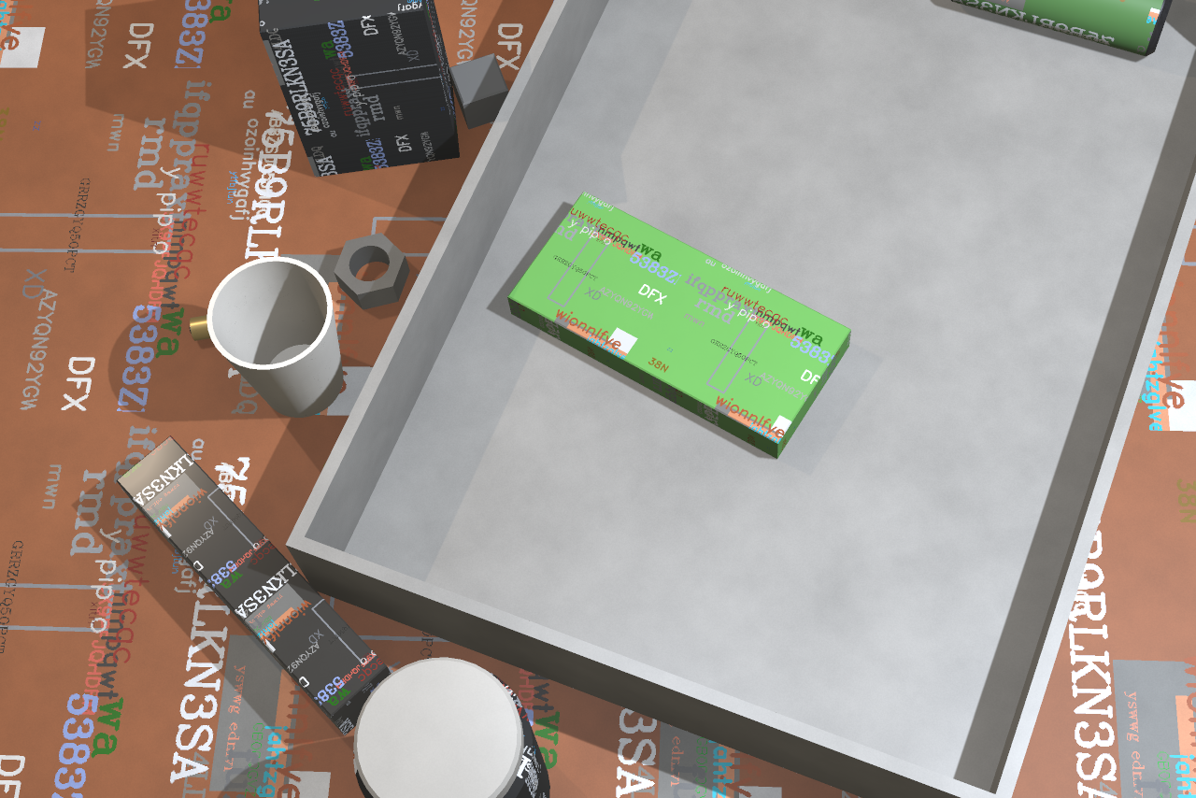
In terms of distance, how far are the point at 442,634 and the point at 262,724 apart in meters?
0.112

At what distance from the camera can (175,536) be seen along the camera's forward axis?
1065 mm

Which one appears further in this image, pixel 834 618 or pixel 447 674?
pixel 834 618

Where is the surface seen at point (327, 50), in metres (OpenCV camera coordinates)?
(-0.155, -0.199, 1.087)

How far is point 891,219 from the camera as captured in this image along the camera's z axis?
116.3cm

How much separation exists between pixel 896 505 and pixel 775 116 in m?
0.272

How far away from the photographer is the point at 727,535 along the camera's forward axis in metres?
1.085

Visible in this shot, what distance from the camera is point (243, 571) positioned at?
105.3cm

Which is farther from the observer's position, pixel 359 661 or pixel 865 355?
pixel 865 355

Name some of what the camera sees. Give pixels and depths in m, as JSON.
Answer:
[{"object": "box", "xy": [363, 80], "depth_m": 1.117}, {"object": "cup", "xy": [277, 330], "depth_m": 1.134}]

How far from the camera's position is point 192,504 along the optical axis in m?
1.072

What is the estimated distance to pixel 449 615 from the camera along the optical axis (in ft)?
3.343

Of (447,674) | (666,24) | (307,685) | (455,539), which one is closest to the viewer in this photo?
(447,674)

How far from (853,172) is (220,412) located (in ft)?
1.362

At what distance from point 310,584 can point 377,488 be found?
0.070 metres

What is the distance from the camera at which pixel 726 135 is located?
3.923 ft

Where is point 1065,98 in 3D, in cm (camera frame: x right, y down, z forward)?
(29.3, -18.8, 119.1)

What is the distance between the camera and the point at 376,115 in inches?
45.32
